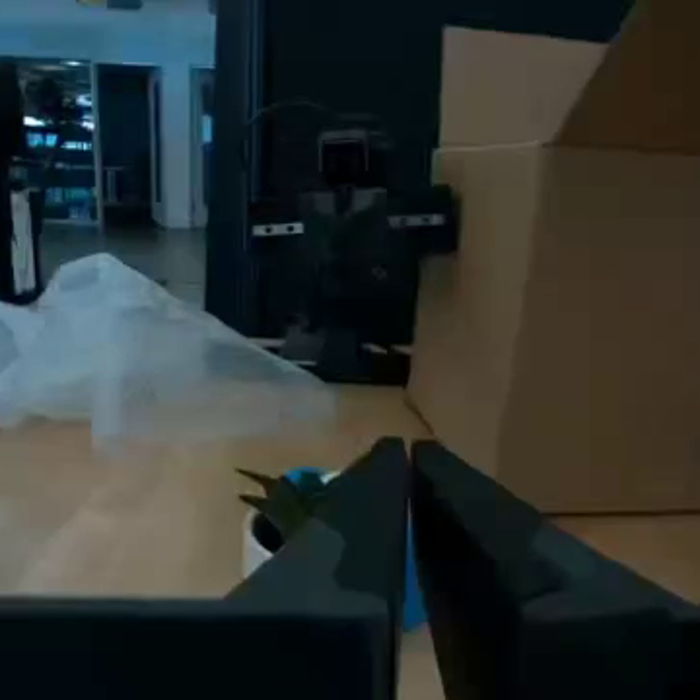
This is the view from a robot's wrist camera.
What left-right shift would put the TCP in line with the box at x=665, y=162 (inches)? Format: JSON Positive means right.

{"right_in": 7.9}

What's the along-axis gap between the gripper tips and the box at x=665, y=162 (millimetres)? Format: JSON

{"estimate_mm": 338}

